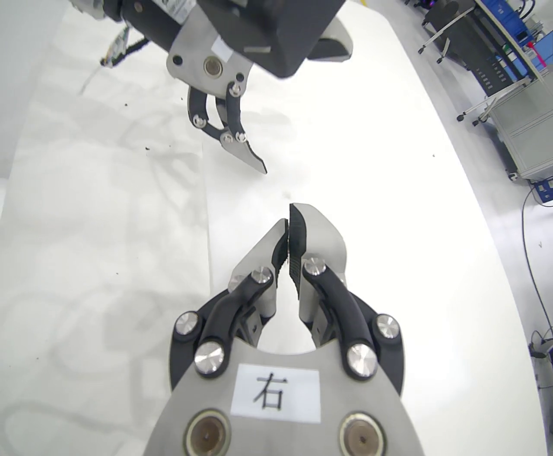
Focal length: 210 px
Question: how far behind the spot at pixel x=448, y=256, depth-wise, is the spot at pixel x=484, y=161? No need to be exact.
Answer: 167 centimetres

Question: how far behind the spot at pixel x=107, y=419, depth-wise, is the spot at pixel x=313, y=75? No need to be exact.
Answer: 18 centimetres

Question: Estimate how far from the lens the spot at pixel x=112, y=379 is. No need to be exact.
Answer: 13 centimetres

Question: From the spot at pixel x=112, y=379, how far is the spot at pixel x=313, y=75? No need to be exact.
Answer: 41 centimetres

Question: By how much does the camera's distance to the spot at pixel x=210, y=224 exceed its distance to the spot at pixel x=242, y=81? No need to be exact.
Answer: 5 centimetres

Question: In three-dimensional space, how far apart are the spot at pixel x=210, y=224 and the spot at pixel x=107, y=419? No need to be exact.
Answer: 16 centimetres

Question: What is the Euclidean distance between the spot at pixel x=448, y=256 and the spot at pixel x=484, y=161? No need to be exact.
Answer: 258 centimetres

